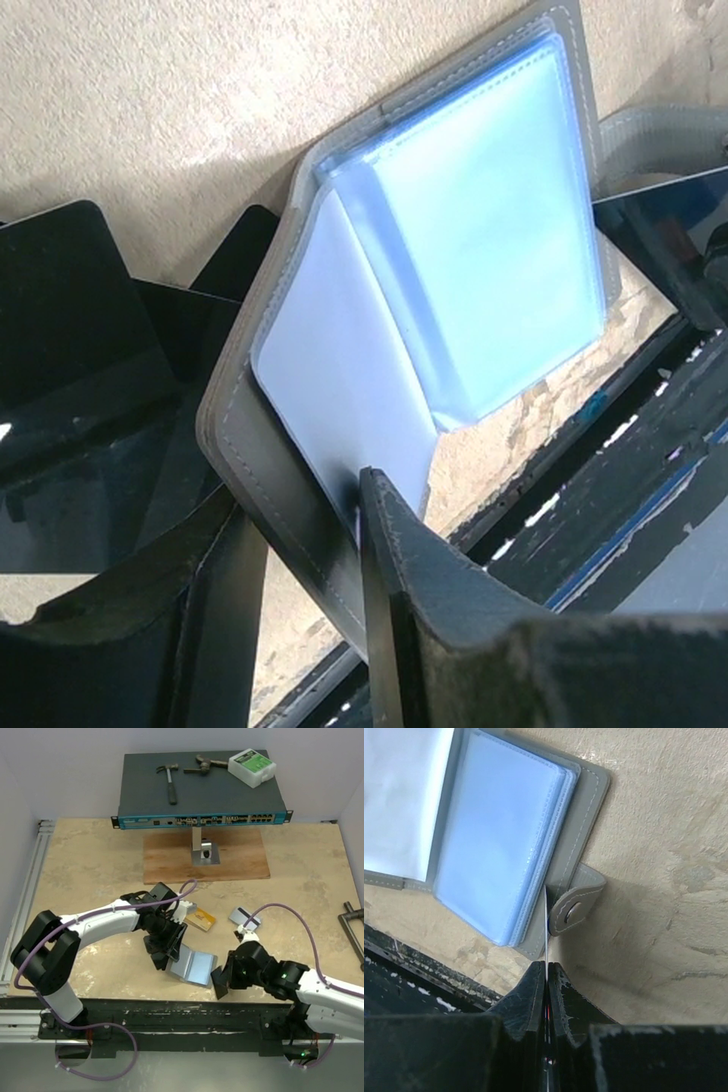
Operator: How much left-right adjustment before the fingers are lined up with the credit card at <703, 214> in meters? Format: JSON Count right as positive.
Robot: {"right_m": 0.108}
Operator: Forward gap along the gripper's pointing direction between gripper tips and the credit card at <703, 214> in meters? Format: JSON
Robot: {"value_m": 0.073}
